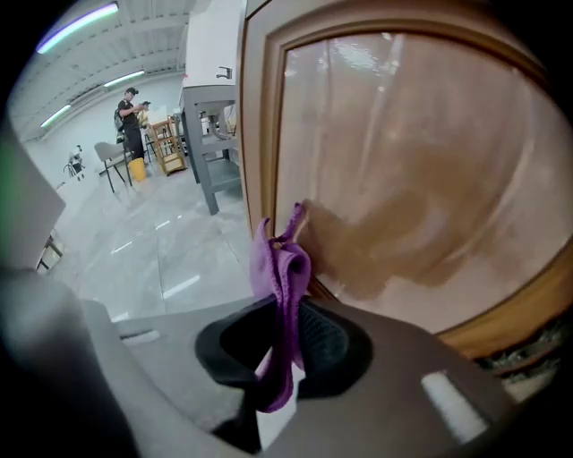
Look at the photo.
The cloth at x=285, y=267 lies at roughly 105 mm from the camera.
Measured in 3D, the distance from the cloth at x=285, y=267 to the surface at x=287, y=182 is 74 mm.
The distance between the lens and the surface at x=235, y=282 is 582 mm.
Of the surface at x=220, y=233 and the surface at x=378, y=230, the one nearer the lens is the surface at x=378, y=230.
Of the surface at x=166, y=248 and the surface at x=168, y=291, the shallower in depth is the surface at x=168, y=291.
In camera coordinates, the surface at x=287, y=182 has a depth of 119 mm.
